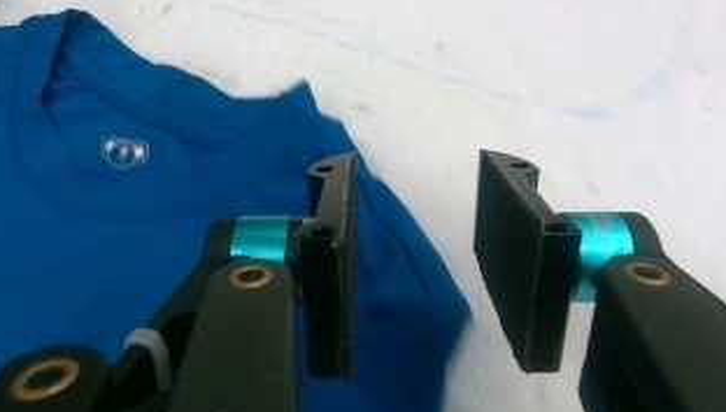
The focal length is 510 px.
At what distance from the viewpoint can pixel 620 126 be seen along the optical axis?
0.158 m

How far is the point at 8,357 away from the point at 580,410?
0.156m

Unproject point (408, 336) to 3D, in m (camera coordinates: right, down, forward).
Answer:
(0.011, 0.032, 0.125)

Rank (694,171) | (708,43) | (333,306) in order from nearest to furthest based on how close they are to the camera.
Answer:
(333,306) → (694,171) → (708,43)

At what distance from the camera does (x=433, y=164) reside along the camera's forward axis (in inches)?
6.33

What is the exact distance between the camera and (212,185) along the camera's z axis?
16.1cm

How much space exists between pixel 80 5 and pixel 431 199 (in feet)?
0.644

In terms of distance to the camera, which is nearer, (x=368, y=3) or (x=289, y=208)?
(x=289, y=208)

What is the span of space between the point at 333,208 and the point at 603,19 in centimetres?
15.0

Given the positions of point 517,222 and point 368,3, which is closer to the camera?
point 517,222

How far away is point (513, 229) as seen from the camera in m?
0.092

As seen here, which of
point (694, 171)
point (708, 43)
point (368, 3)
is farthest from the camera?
point (368, 3)

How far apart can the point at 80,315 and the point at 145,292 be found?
0.81 inches

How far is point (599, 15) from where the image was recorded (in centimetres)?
18.4

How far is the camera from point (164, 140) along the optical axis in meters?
0.176

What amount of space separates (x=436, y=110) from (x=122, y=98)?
0.385ft

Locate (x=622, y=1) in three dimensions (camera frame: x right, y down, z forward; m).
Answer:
(0.097, -0.076, 0.186)

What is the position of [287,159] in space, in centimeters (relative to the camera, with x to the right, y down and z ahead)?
(-2.3, -1.4, 15.4)

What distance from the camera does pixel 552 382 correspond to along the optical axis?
12.3cm

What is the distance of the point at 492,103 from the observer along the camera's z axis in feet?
0.558

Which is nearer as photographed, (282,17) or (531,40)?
(531,40)

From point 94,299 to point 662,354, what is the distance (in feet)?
0.488

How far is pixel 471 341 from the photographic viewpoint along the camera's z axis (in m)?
0.131
